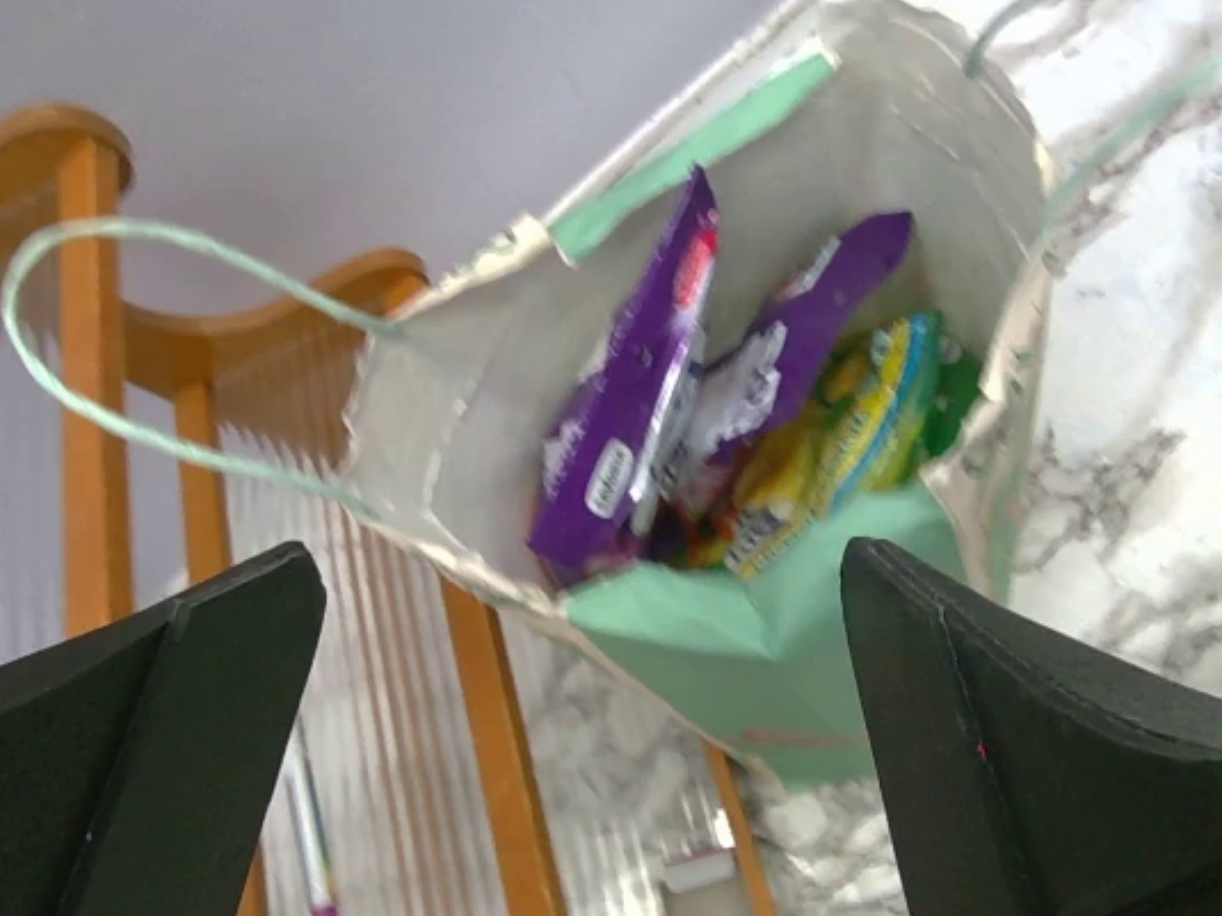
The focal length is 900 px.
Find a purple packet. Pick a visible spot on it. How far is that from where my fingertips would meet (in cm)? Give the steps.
Where the fingertips would meet: pixel (579, 559), depth ~ 14.9 cm
Purple packet: pixel (611, 437), depth ~ 28.5 cm
Ahead = object depth - fingertip depth = 28.5 - 14.9 = 13.6 cm
Right of the fingertips ~ 0.3 cm
Down from the fingertips ~ -2.2 cm
Total distance = sqrt(ahead**2 + right**2 + down**2) = sqrt(13.6**2 + 0.3**2 + (-2.2)**2) = 13.8 cm
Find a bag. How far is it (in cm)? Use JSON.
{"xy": [871, 122], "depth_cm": 32.0}
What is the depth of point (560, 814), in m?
0.471
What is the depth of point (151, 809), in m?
0.094
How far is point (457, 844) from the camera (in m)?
0.344
